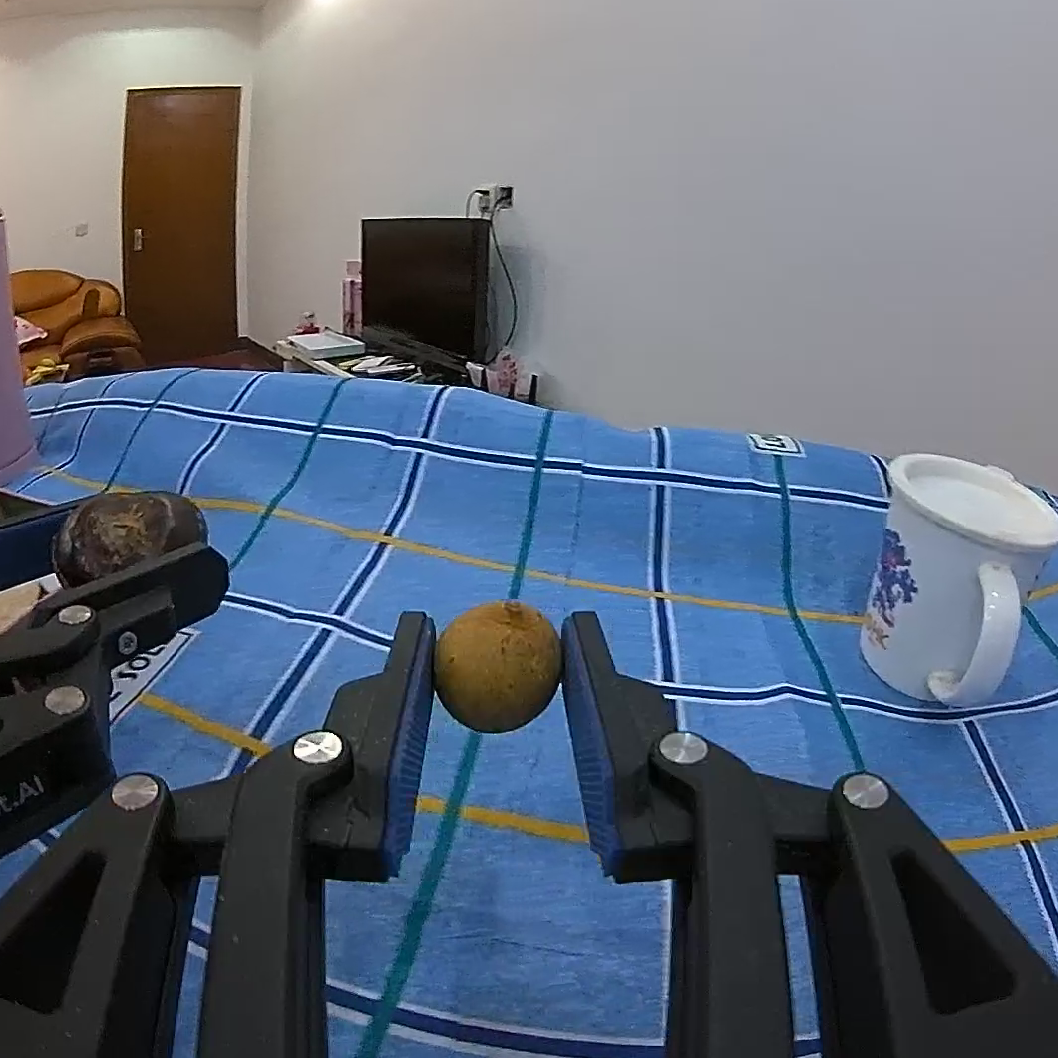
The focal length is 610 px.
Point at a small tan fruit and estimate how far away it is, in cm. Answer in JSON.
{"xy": [499, 664], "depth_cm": 10.7}
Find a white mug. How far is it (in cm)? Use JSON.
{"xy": [955, 572], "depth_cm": 20.0}
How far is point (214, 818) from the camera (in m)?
0.07
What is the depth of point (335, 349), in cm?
225.5
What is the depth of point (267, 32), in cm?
325.5
